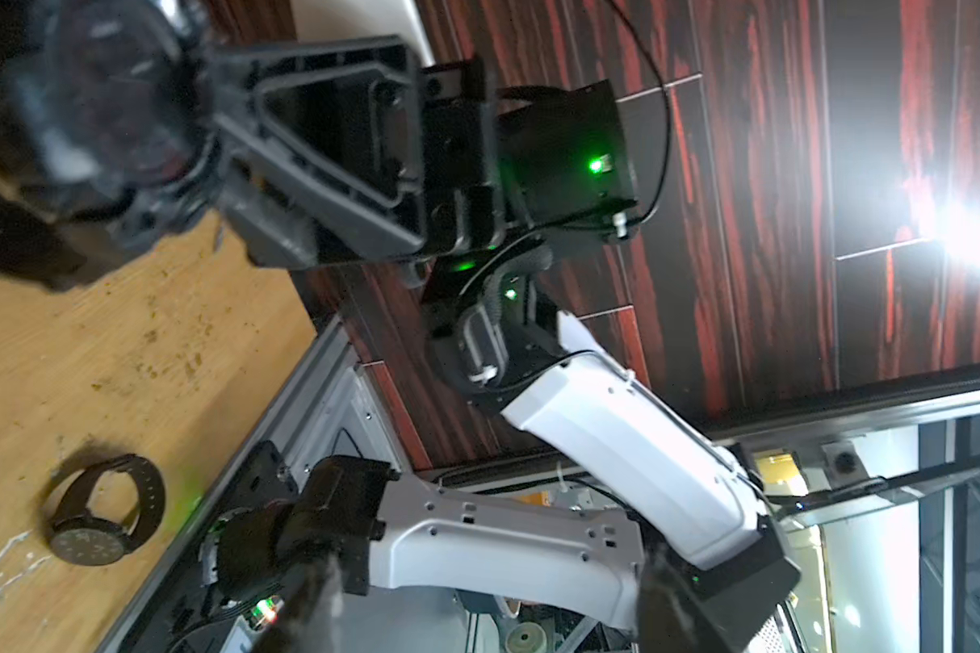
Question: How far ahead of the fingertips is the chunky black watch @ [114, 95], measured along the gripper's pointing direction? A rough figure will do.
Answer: About 31 millimeters.

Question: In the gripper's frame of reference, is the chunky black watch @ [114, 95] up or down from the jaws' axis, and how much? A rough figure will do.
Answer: Up by 73 millimeters.

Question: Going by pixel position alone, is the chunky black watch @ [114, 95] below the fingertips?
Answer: No.

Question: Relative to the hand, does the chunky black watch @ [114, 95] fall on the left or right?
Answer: Left.

